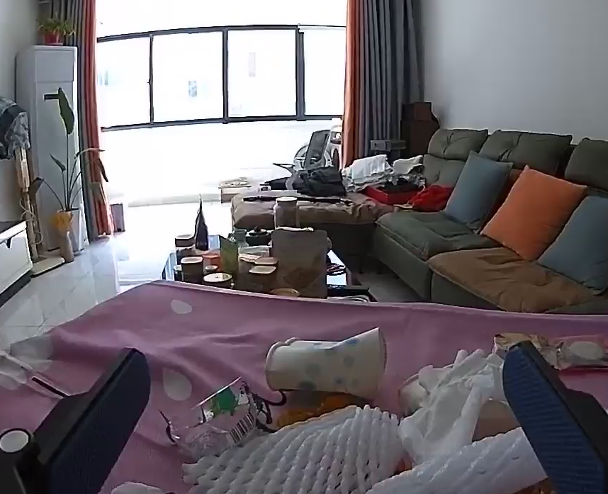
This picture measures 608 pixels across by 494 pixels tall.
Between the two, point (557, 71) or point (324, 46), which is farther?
point (324, 46)

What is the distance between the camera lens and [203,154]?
5.06m

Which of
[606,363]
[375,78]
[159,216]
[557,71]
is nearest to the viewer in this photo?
[606,363]

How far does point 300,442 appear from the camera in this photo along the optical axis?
0.22 meters

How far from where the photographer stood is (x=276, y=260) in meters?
1.25

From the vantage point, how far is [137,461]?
0.802ft

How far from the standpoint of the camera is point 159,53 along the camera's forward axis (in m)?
4.69

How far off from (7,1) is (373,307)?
12.618ft

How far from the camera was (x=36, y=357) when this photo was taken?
35.1 centimetres

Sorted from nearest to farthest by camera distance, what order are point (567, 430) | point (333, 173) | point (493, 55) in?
point (567, 430), point (493, 55), point (333, 173)

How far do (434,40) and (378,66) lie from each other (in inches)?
22.68

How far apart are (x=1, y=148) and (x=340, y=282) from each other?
9.059 ft

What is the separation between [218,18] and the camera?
448.4 cm

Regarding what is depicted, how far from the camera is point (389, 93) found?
3751 millimetres

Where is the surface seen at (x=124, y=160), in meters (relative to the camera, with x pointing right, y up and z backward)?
(-2.150, 1.009, -4.822)

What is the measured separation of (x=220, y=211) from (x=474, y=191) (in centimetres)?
285.4

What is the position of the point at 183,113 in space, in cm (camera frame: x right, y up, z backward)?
(-146.3, 159.2, -496.2)

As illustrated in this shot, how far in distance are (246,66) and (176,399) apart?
520.0 centimetres

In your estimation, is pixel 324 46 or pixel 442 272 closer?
pixel 442 272

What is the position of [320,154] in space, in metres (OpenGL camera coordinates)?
(0.142, 0.797, -3.727)

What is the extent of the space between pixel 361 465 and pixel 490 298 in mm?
1300

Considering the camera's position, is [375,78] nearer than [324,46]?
Yes

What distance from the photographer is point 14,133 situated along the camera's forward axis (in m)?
2.62
